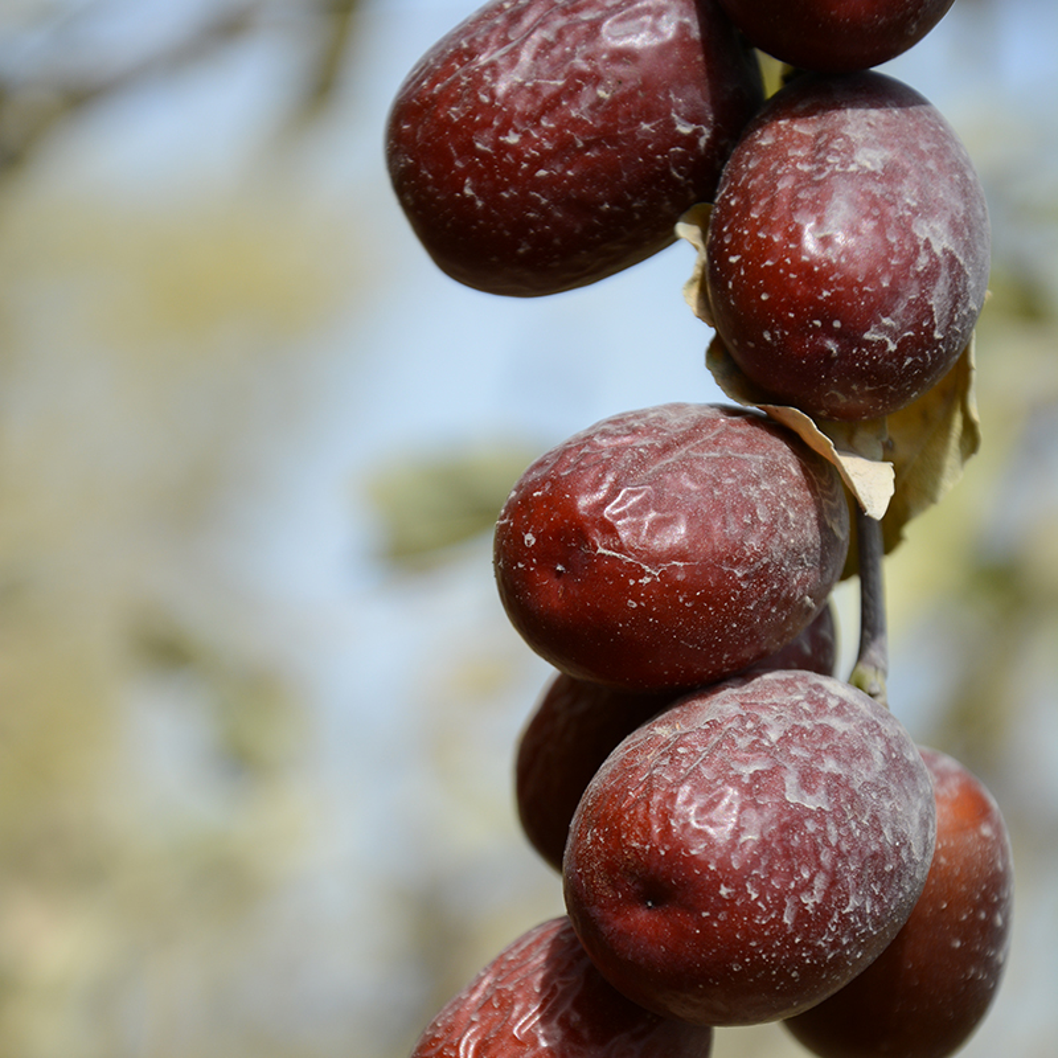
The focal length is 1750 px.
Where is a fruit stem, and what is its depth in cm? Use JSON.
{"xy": [870, 610], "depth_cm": 14.8}
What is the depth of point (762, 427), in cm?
14.3
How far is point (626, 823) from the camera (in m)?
0.134
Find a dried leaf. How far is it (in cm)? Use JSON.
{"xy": [933, 445], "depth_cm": 15.7}
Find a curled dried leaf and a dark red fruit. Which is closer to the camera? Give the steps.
Curled dried leaf: at (885, 445), depth ≈ 15.6 cm
Dark red fruit: at (751, 849), depth ≈ 12.9 cm
Comparison: 12.9 < 15.6
Closer: dark red fruit
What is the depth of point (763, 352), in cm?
14.1
